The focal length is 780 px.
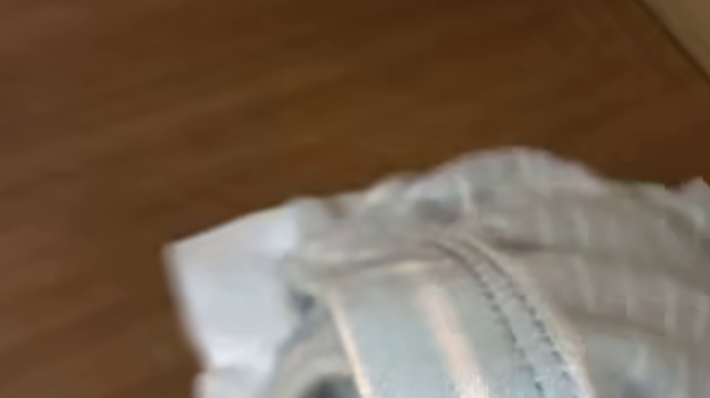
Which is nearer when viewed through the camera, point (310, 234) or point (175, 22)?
point (310, 234)

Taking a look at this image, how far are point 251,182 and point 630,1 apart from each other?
0.503 ft

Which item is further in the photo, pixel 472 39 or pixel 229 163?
pixel 472 39

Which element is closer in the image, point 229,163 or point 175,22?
point 229,163

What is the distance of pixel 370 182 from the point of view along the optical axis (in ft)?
0.776

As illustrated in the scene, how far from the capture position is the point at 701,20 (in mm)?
255

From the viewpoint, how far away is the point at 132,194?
9.23 inches

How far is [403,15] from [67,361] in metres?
0.148

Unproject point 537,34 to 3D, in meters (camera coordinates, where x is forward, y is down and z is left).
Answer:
(0.266, -0.058, -0.064)

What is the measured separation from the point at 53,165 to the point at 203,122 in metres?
0.042

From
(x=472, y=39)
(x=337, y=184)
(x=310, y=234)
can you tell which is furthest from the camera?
(x=472, y=39)

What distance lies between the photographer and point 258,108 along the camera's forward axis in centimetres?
24.9

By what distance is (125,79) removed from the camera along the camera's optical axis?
0.832 feet

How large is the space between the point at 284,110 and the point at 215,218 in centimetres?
4.1

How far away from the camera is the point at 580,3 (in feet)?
0.896

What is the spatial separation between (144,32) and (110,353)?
106 mm

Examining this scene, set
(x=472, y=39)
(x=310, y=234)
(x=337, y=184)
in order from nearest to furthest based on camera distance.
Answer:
1. (x=310, y=234)
2. (x=337, y=184)
3. (x=472, y=39)

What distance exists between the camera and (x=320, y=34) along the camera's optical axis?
264 mm

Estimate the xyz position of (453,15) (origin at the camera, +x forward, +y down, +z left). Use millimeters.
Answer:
(269, -64, -35)

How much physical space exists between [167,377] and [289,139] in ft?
0.254

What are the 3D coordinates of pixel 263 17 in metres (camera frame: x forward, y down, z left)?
(0.267, -0.060, 0.029)

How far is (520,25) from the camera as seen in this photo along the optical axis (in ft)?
0.877

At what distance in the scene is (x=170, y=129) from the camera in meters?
0.245
